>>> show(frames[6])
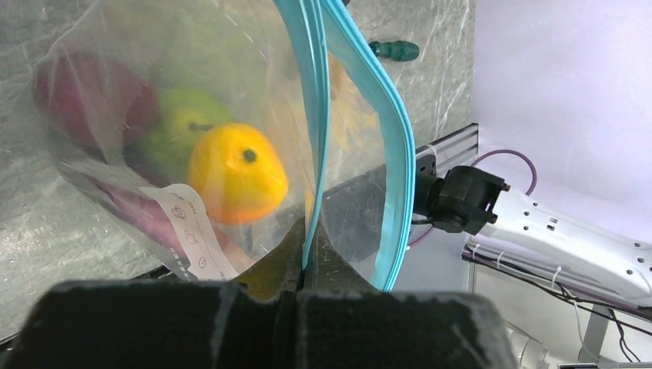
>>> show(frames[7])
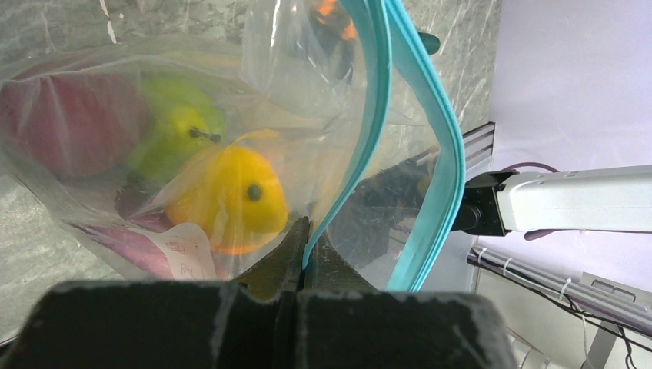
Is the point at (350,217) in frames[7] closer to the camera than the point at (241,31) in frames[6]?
No
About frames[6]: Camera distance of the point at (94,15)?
23.3 cm
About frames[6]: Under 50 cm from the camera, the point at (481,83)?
No
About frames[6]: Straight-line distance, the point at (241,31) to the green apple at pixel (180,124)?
10.0 cm
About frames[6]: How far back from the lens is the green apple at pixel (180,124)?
26.5 cm
